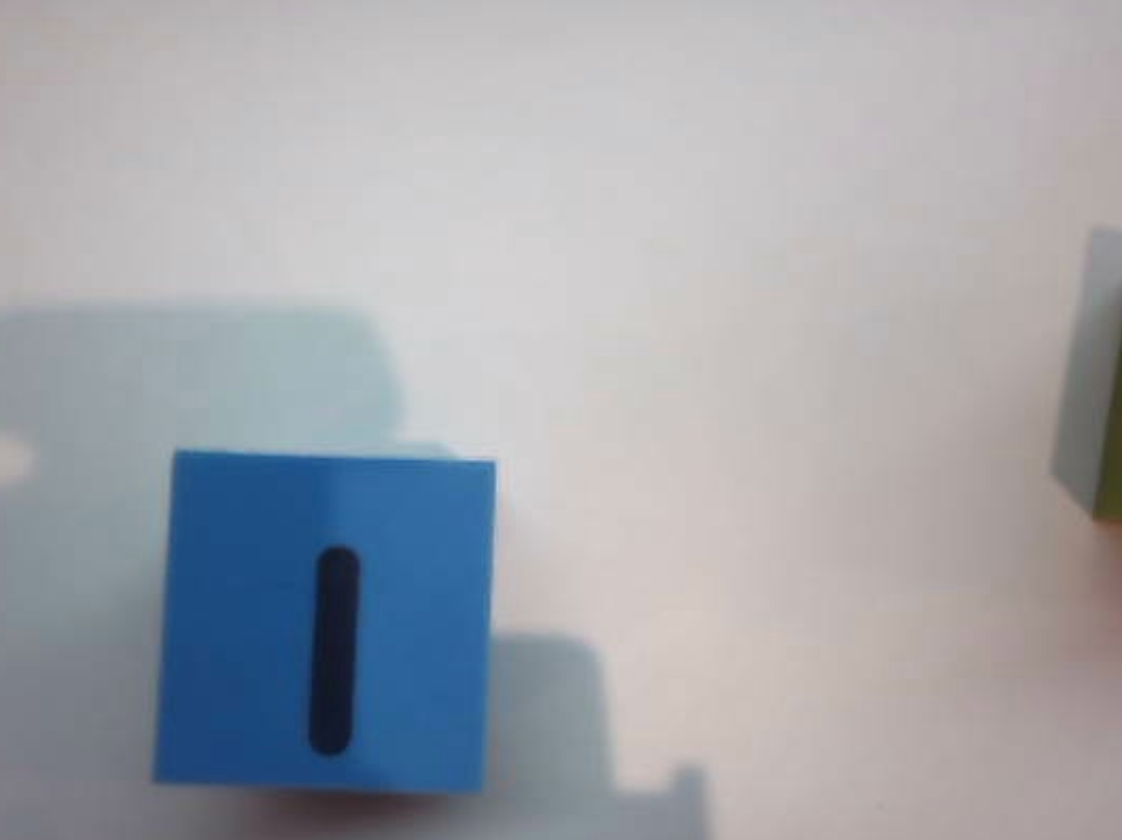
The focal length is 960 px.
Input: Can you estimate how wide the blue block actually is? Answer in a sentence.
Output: The real width of the blue block is roughly 0.049 m.
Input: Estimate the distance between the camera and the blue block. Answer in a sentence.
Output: The camera sees the blue block at a depth of 0.145 m.
